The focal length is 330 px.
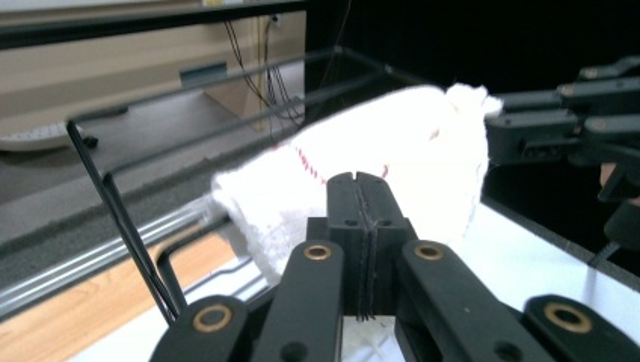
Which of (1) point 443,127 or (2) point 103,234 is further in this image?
(2) point 103,234

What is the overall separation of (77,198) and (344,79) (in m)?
1.213

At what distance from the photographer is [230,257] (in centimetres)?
43.2

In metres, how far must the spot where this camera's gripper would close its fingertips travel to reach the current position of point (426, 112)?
0.074

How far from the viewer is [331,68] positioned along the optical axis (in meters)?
1.398

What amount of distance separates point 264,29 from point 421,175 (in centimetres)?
149.1

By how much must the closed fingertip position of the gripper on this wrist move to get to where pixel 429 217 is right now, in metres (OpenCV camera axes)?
(0.034, 0.007, 0.018)

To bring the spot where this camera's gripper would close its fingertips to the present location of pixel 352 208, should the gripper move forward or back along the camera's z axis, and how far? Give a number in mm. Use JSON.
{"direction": "back", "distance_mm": 31}

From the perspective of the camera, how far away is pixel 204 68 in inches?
54.22

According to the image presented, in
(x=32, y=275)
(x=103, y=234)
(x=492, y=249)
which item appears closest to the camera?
(x=492, y=249)

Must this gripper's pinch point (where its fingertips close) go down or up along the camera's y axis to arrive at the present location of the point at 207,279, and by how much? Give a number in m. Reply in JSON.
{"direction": "down", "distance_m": 0.110}

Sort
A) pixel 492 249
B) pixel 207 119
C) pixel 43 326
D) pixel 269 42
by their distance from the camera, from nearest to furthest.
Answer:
pixel 43 326 < pixel 492 249 < pixel 269 42 < pixel 207 119

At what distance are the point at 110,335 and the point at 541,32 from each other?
1215 mm

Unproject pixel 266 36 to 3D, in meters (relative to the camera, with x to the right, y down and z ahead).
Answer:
(-0.241, -0.644, 1.455)

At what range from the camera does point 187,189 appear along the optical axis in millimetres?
1387

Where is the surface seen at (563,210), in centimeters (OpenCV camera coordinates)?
(79.1, 9.5, 105.6)

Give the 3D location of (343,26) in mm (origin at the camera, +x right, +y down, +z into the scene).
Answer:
(90, -613, 1290)

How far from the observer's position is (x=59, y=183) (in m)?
1.339

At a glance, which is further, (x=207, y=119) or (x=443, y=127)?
(x=207, y=119)

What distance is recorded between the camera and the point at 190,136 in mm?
1668

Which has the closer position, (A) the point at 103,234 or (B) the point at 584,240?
(B) the point at 584,240

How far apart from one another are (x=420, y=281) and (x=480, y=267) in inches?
17.38

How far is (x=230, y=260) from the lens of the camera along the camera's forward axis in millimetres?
428

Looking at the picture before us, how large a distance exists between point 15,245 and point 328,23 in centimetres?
138.0

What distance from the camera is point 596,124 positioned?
0.145 metres

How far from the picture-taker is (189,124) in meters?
1.745

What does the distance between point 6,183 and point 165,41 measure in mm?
875
